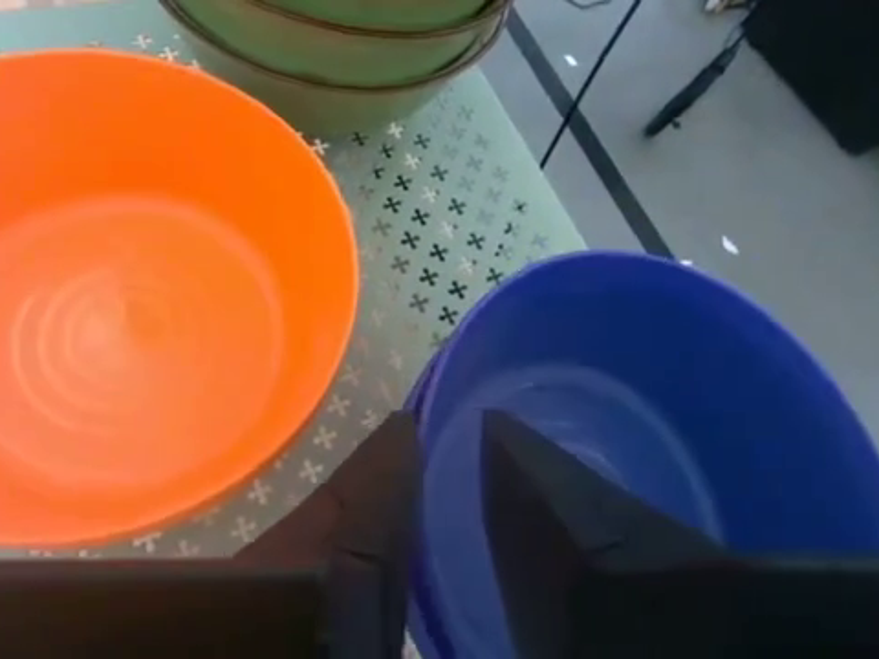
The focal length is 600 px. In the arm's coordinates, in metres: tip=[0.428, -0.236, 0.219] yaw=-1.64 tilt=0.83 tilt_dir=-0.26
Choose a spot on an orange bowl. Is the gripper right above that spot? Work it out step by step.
Orange bowl: at (85, 244)
Spot straight below the gripper: (384, 503)
Error right in the picture: about -0.094 m
Error up in the picture: about 0.072 m
Picture right, in the arm's axes = (cos(yaw), sin(yaw)) = (cos(-1.64), sin(-1.64)) = (-0.069, -0.998)
Picture up, in the arm's axes = (-sin(yaw), cos(yaw)) = (0.998, -0.069)
Move = error right * picture right + error up * picture up = -0.094 * (-0.069, -0.998) + 0.072 * (0.998, -0.069) = (0.078, 0.089) m
Goal = tip + move = (0.428, -0.236) + (0.078, 0.089) = (0.506, -0.147) m
Length of the move = sqrt(0.078^2 + 0.089^2) = 0.118 m
Lined up (within 0.02 m)? 0.118 >= 0.02, so no
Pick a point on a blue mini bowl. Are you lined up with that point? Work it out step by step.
Blue mini bowl: at (634, 359)
Spot straight below the gripper: (384, 503)
Error right in the picture: about 0.058 m
Error up in the picture: about 0.031 m
Picture right, in the arm's axes = (cos(yaw), sin(yaw)) = (cos(-1.64), sin(-1.64)) = (-0.069, -0.998)
Picture up, in the arm's axes = (-sin(yaw), cos(yaw)) = (0.998, -0.069)
Move = error right * picture right + error up * picture up = 0.058 * (-0.069, -0.998) + 0.031 * (0.998, -0.069) = (0.027, -0.060) m
Goal = tip + move = (0.428, -0.236) + (0.027, -0.060) = (0.455, -0.296) m
Length of the move = sqrt(0.027^2 + (-0.060)^2) = 0.066 m
Lined up (within 0.02 m)? 0.066 >= 0.02, so no
